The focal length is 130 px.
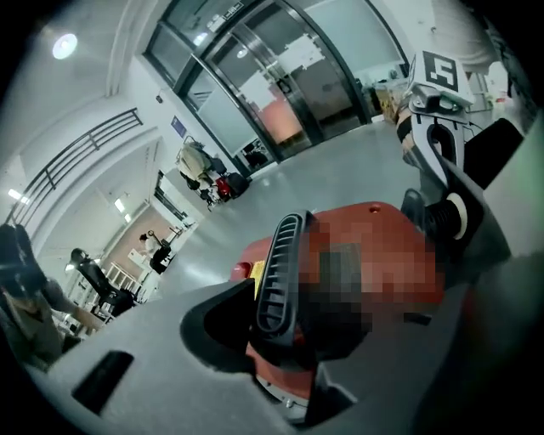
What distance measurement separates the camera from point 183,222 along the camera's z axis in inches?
239.53

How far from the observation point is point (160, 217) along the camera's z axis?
628.3cm

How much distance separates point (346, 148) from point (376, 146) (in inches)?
14.88

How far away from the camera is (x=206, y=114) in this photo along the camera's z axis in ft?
6.837

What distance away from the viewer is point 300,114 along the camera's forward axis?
67.29 inches

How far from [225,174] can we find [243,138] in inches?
32.79

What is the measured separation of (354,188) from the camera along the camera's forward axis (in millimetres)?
753

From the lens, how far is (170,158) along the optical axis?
2848 mm

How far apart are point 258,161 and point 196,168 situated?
1.276 metres

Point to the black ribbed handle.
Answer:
(276, 272)

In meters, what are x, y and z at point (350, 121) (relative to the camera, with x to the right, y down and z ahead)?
(1.221, -1.474, 1.532)

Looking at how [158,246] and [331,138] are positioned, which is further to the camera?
[158,246]

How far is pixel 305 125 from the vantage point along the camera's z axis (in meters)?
1.816

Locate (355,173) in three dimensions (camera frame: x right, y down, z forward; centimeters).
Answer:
(63.6, -32.7, 84.5)

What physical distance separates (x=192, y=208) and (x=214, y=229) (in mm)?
2109

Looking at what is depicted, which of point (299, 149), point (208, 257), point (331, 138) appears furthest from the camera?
point (299, 149)

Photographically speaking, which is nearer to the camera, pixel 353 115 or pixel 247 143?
pixel 353 115

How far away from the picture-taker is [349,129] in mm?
1611
